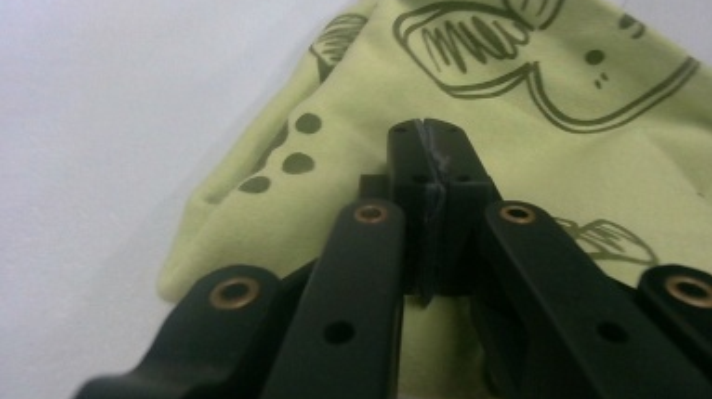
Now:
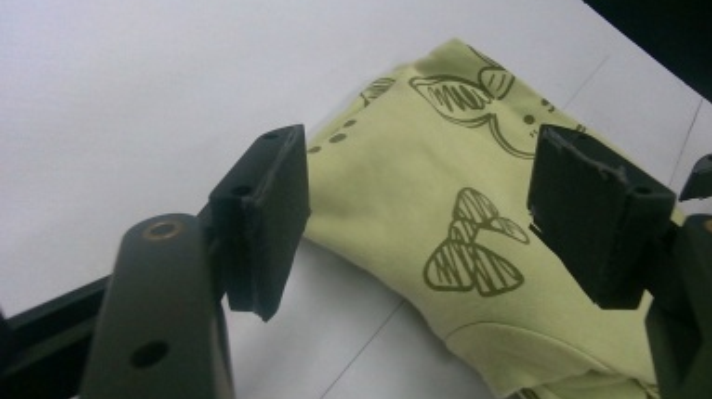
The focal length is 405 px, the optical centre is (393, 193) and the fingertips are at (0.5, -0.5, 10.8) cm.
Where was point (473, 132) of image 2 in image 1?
[500, 105]
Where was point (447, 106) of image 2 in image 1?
[455, 63]
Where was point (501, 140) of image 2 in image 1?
[547, 107]
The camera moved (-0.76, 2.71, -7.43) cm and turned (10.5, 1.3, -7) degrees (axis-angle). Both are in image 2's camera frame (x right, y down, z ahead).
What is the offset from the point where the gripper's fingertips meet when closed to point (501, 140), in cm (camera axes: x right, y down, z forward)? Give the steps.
Match in image 1: (547, 107)
Lens distortion: small
Corrected for the turn = (547, 107) rotated by (-10.5, -1.3, 7) degrees = (539, 201)
Shift in y = 201 - 140 = 61 px
Pixels from centre = 201 - 193 = 8 px
Depth = (focal length * move down - pixels from centre * move ahead) / shift = (405 * 2.71 - 8 * (-7.43)) / 61 = (1097.55 - (-59.44)) / 61 = 1156.99 / 61 = 19.0 cm
Right of the camera = (x - centre x) * depth / focal length = (501 - 393) * 19.0 / 405 = 5.1 cm
Down from the camera = (y - centre y) * depth / focal length = (140 - 193) * 19.0 / 405 = -2.5 cm
Offset = (right, down, depth) - fingertips = (5.1, -2.5, 19.0) - (0.5, -0.5, 10.8) = (4.6, -2.0, 8.2) cm
Is that point where the fingertips would close? no
